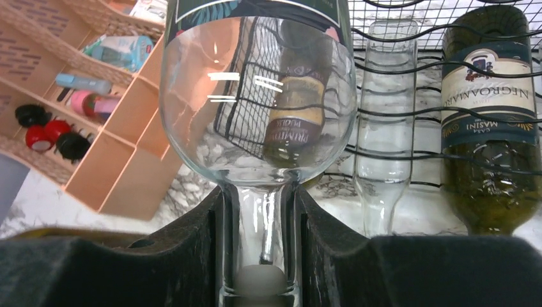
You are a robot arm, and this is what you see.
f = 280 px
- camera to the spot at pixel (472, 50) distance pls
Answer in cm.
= 26.9
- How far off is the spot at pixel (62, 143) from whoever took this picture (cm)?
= 40.4
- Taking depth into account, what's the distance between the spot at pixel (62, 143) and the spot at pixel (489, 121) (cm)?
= 52.4
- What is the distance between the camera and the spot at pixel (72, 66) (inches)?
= 19.6
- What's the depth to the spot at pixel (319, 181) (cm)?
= 33.9
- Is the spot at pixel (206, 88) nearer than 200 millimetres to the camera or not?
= yes
